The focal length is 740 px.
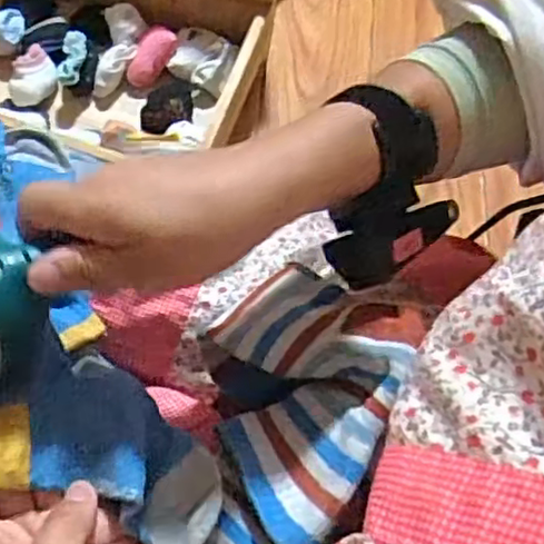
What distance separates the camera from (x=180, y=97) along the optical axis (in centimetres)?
94.7

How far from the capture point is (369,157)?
362mm

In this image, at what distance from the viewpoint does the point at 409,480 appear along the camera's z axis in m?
0.288

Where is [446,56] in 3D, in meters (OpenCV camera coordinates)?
(0.086, -0.111, 0.392)

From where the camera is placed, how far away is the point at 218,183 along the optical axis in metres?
0.336

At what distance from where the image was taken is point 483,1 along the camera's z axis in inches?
15.24

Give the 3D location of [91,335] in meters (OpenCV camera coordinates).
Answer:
(-0.105, 0.036, 0.423)

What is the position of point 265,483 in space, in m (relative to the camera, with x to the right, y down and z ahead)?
(-0.007, 0.102, 0.383)

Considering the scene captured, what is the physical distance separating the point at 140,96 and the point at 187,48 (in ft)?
0.293

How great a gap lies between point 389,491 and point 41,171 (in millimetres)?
284

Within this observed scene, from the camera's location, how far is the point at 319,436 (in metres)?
0.391

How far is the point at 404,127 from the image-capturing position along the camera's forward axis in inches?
14.84

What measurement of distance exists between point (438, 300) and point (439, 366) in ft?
0.529

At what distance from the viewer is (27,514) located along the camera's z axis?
34.1 cm

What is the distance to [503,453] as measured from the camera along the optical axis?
0.872ft
